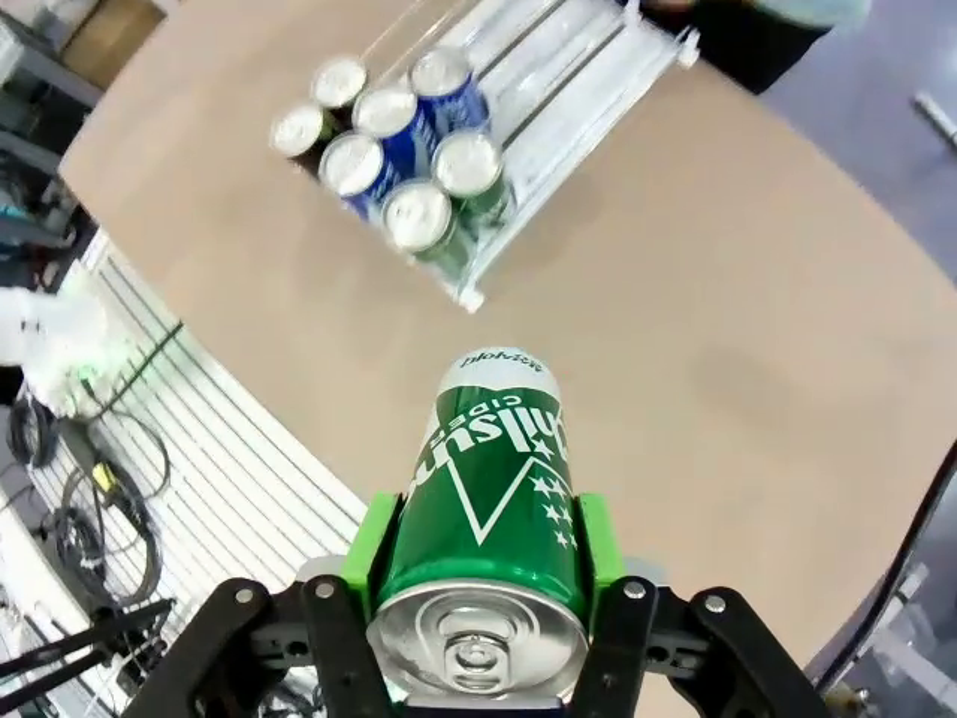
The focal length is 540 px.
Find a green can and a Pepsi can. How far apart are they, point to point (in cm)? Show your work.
Green can: pixel (467, 163), depth ≈ 37.3 cm
Pepsi can: pixel (386, 112), depth ≈ 38.1 cm
Gap across the image ≈ 8.0 cm
Depth gap = 38.1 - 37.3 = 0.8 cm
Total distance = √(gap across the image² + depth gap²) = √(8.0² + 0.8²) = 8.0 cm
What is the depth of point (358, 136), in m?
0.38
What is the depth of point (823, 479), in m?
0.46
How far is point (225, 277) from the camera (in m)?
0.56
